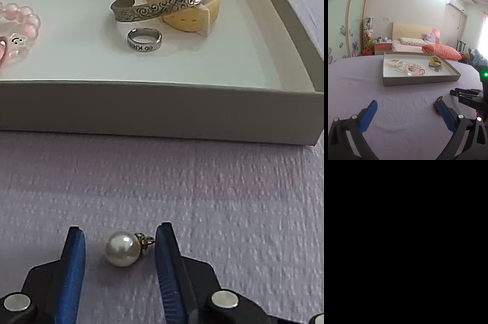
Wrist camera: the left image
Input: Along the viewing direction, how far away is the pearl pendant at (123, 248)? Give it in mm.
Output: It's about 119 mm away.
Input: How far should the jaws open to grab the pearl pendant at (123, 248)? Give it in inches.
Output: It's about 0.6 in across.
